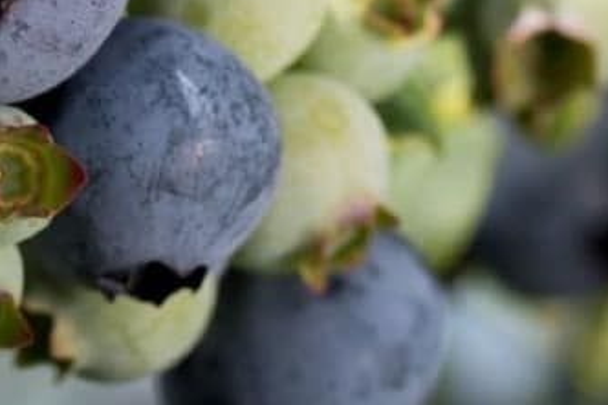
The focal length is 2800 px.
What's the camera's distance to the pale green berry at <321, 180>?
16.1 centimeters
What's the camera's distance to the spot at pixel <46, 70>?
14.0 centimeters
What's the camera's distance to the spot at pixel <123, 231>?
14.6 centimeters
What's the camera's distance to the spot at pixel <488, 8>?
19.3 centimeters
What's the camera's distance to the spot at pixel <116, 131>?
14.5 centimeters
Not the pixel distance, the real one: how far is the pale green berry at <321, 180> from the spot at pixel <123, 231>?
1.9 centimeters
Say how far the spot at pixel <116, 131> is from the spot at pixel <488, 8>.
5.4 centimeters
